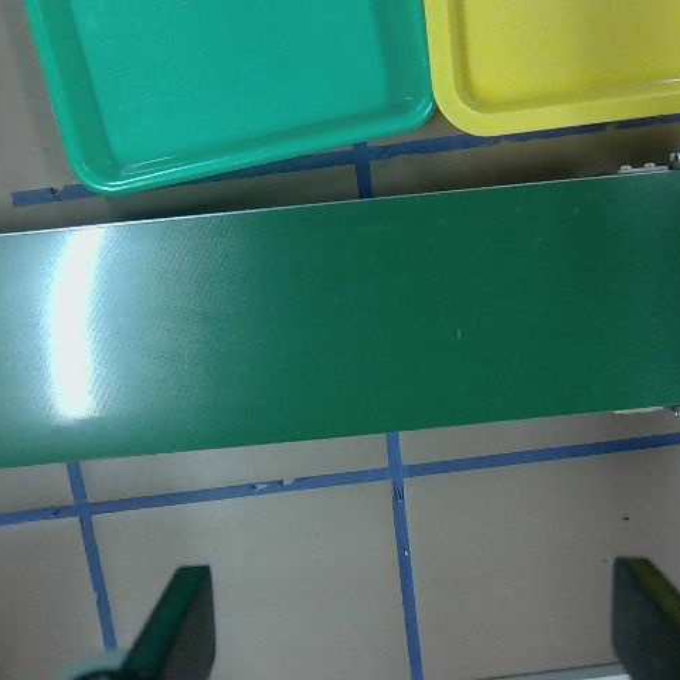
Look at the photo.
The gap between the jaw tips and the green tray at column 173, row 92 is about 395 mm.
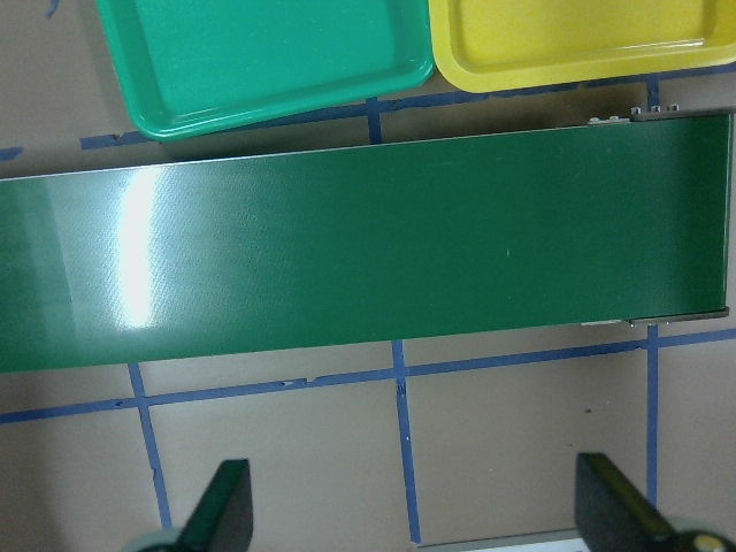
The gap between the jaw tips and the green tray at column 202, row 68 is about 390 mm.
